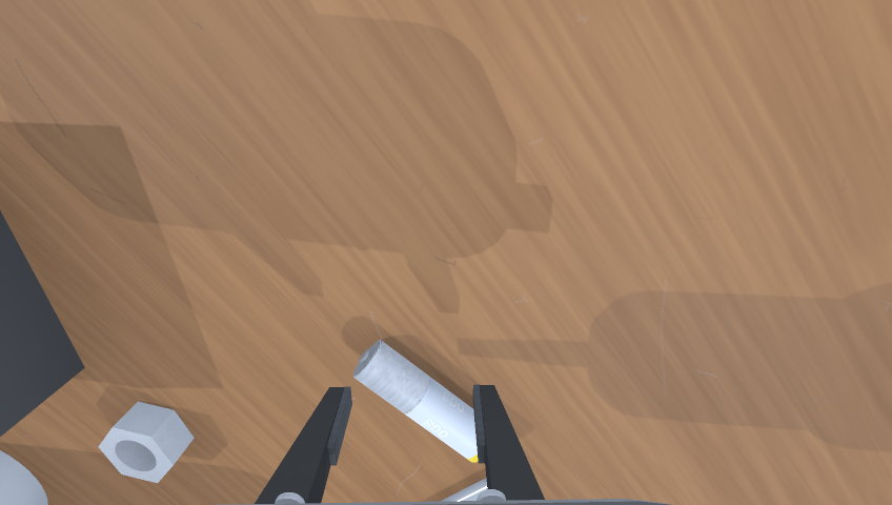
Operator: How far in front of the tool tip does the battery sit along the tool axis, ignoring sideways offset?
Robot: approx. 0.013 m
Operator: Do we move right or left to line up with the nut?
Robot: left
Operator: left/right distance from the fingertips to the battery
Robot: right 0.001 m
